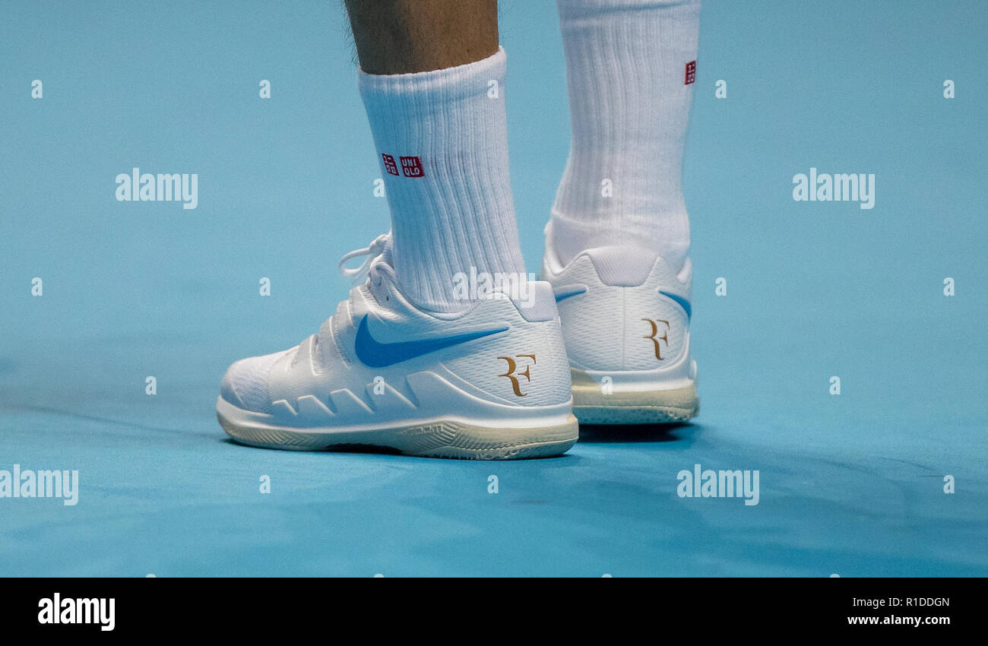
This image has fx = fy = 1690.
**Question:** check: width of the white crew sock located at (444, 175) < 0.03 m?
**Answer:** nope

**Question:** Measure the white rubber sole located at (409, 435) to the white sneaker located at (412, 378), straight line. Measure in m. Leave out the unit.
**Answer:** 0.04

